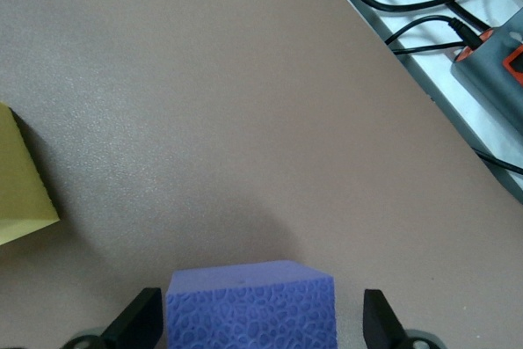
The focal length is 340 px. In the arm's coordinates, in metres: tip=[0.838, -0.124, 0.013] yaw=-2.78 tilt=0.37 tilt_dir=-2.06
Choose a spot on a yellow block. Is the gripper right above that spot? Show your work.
Yellow block: pixel (26, 207)
Going straight down, the gripper lands at: (262, 308)
Offset right in the image ≈ -0.095 m
Offset up in the image ≈ 0.048 m
Image right, in the arm's axes = (cos(yaw), sin(yaw)) = (cos(-2.78), sin(-2.78)) = (-0.935, -0.354)
Image up, in the arm's axes = (-sin(yaw), cos(yaw)) = (0.354, -0.935)
Move = offset right × image right + offset up × image up = -0.095 × (-0.935, -0.354) + 0.048 × (0.354, -0.935) = (0.106, -0.011) m
Goal = tip + move = (0.838, -0.124) + (0.106, -0.011) = (0.944, -0.135) m
Length of the move = √(0.106² + (-0.011)²) = 0.107 m
Lined up (within 0.02 m)? 0.107 ≥ 0.02, so no
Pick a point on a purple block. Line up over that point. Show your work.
Purple block: pixel (250, 324)
Going straight down, the gripper lands at: (262, 308)
Offset right in the image ≈ -0.013 m
Offset up in the image ≈ 0.005 m, after correcting for the viewing angle (in raw pixels, the point is below the landing spot)
Image right, in the arm's axes = (cos(yaw), sin(yaw)) = (cos(-2.78), sin(-2.78)) = (-0.935, -0.354)
Image up, in the arm's axes = (-sin(yaw), cos(yaw)) = (0.354, -0.935)
Move = offset right × image right + offset up × image up = -0.013 × (-0.935, -0.354) + 0.005 × (0.354, -0.935) = (0.014, 0.000) m
Goal = tip + move = (0.838, -0.124) + (0.014, 0.000) = (0.852, -0.124) m
Length of the move = √(0.014² + 0.000²) = 0.014 m
Lined up to begin with (within 0.02 m)? 0.014 < 0.02, so yes
